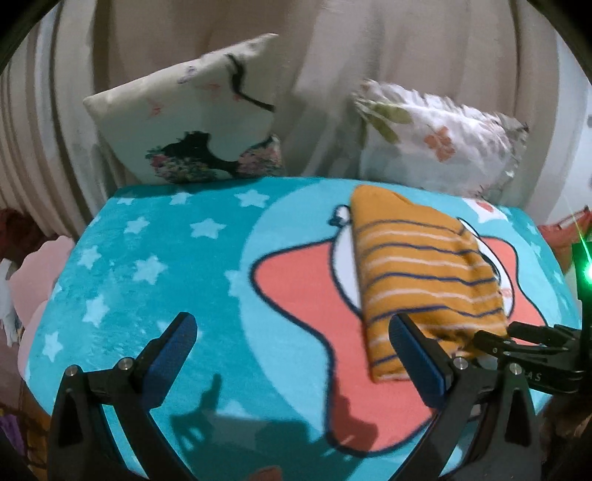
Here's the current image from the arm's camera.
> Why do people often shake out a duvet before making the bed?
To spread the filling evenly.
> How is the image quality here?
Fairly soft, with moderate indoor lighting.
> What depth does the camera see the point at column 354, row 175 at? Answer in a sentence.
I'd estimate 48.5 centimeters.
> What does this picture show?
It shows a bed with a blue star-patterned cover, two decorated pillows and a striped mustard-coloured cloth, with dark gripper parts in the foreground.
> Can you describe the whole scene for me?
A bed is covered with a bright blue, star-patterned cover that has a large coral cartoon design on it. Two light pillows with printed designs rest at the far end in front of pale drapes, and a mustard cloth with stripes lies on the right side of the bed. Black and dark blue gripper fingers reach in from the bottom of the view, and a green light glows at the right edge.
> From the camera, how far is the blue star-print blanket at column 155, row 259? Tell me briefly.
Roughly 29.3 centimeters from the viewpoint.
